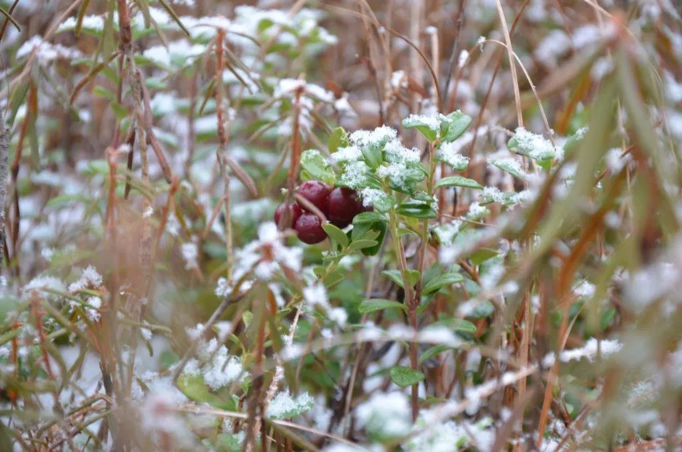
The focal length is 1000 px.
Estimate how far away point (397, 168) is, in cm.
24.3
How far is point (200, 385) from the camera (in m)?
0.242
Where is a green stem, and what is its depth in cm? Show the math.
Position in the image: (407, 301)
Edge pixels: (393, 209), (415, 420)
Span in pixels = sqrt((415 - 393)**2 + (420 - 209)**2) = 212 px
Physical span ~ 5.4 cm
Distance from the camera = focal length * physical span / span in pixels = 1000 * 5.4 / 212 = 25.5 cm
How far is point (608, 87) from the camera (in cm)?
19.3
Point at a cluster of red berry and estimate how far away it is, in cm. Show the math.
Position in the image: (327, 205)
Edge pixels: (276, 223), (359, 198)
Span in pixels = sqrt((359 - 276)**2 + (223 - 198)**2) = 87 px
Physical span ~ 2.2 cm
Distance from the camera = focal length * physical span / span in pixels = 1000 * 2.2 / 87 = 25.3 cm
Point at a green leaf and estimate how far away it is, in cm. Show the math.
Position in the image: (458, 182)
Edge pixels: (437, 181), (482, 186)
Span in pixels = sqrt((482 - 437)**2 + (186 - 181)**2) = 45 px
Physical span ~ 1.1 cm
Distance from the camera = focal length * physical span / span in pixels = 1000 * 1.1 / 45 = 24.4 cm
